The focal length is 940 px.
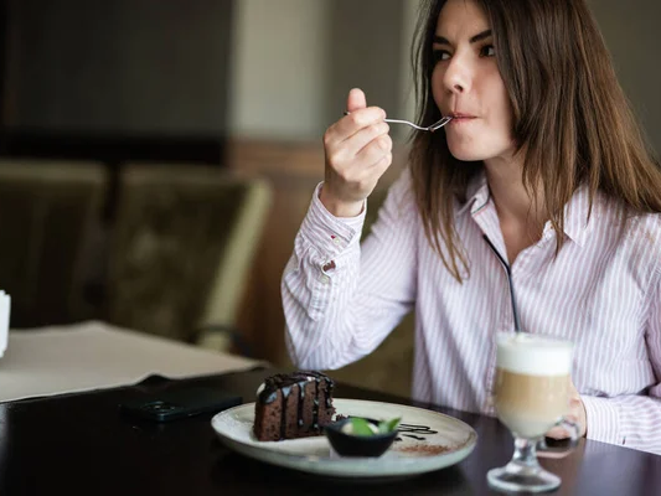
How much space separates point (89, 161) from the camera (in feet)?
16.8

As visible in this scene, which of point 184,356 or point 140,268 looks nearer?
point 184,356

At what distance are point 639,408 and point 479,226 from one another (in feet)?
1.31

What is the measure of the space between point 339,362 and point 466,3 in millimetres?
620

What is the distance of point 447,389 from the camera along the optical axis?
1.59 m

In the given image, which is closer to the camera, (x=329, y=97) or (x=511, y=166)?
(x=511, y=166)

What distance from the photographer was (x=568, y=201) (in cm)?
145

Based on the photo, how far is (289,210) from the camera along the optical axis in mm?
3874

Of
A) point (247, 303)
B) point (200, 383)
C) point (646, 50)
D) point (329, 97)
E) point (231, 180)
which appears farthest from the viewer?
point (329, 97)

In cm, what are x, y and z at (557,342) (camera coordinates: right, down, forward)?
(22, 9, 92)

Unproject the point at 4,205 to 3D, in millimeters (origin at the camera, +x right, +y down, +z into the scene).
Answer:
(-957, -126, 2749)

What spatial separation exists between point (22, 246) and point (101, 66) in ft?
8.55

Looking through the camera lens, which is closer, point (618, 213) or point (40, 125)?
point (618, 213)

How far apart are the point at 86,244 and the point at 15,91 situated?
9.96 feet

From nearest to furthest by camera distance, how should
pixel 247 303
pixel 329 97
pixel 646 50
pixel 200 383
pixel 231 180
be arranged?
pixel 200 383, pixel 231 180, pixel 247 303, pixel 646 50, pixel 329 97

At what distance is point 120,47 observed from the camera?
5.01 metres

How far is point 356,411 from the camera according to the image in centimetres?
114

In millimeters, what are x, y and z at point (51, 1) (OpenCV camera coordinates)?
(-1557, -1374, 5228)

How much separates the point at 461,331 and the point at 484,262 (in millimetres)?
122

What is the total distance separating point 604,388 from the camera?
1396 millimetres

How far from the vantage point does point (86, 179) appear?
106 inches

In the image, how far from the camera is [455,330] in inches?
61.4

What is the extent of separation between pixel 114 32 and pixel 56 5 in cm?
47
